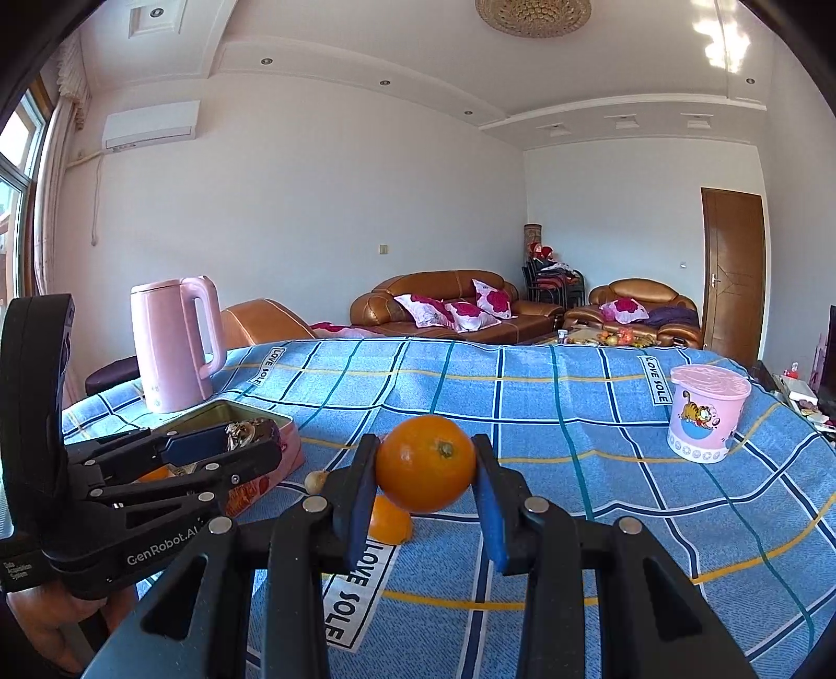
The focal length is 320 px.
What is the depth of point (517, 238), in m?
4.122
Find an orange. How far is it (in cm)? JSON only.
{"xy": [425, 465], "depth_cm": 9.5}
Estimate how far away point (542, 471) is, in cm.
26.6
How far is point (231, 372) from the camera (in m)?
0.528
